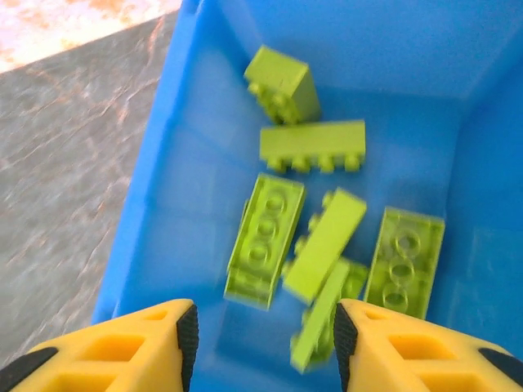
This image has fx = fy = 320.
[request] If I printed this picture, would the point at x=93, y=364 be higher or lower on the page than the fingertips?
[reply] lower
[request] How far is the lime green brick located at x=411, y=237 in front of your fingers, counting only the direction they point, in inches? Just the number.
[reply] 3.2
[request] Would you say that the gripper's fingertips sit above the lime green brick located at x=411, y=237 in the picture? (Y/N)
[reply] N
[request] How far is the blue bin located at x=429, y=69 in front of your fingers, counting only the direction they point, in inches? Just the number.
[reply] 5.0
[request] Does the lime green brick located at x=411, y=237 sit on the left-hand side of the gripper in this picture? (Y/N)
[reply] N
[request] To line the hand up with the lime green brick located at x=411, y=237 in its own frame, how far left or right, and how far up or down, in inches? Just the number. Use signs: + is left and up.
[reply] (-3.2, -1.1)
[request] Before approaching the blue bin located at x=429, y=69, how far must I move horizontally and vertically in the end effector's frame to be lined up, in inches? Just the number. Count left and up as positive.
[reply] (-3.7, 2.2)
